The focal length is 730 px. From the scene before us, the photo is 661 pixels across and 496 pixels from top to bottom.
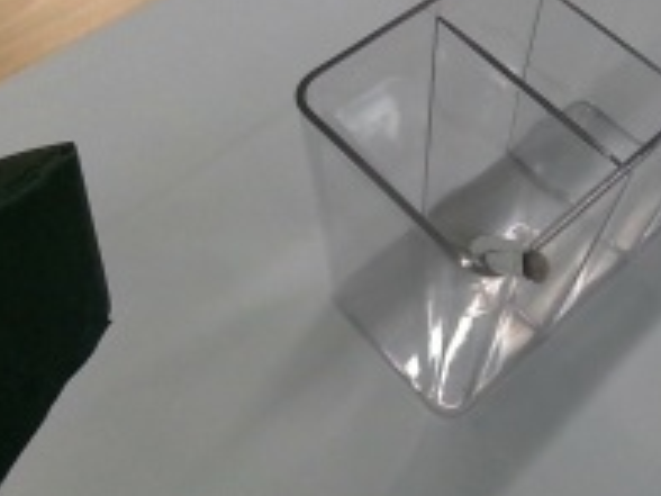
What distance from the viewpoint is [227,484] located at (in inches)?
8.60

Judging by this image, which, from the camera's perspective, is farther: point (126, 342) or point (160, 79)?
point (160, 79)

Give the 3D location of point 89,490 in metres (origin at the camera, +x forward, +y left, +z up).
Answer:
(0.221, 0.069, -0.070)

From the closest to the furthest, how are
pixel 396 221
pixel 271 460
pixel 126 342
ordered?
pixel 396 221
pixel 271 460
pixel 126 342

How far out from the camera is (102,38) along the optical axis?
1.008ft

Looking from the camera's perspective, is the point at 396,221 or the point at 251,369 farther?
the point at 251,369

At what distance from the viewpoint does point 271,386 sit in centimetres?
23.2

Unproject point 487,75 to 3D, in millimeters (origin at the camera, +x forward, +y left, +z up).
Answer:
(170, -37, 41)

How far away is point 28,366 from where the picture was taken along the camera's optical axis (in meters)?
0.080

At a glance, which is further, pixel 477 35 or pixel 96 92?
pixel 96 92

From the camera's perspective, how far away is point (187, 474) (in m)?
0.221

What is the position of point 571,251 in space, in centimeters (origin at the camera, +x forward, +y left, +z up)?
(15.7, -5.3, -0.1)

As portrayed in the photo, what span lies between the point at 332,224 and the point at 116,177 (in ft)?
0.372

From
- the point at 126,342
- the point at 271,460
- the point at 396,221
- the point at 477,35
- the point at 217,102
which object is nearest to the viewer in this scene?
the point at 396,221

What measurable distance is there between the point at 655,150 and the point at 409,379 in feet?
0.366

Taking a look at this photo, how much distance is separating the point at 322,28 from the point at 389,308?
0.495 feet

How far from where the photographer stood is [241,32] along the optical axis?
0.305 meters

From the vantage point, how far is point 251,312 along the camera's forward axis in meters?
0.244

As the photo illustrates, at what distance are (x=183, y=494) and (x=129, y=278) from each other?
0.245 ft

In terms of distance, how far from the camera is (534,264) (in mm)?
142

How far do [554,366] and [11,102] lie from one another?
0.733ft

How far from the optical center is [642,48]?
0.225 m

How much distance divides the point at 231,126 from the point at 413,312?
0.133 metres
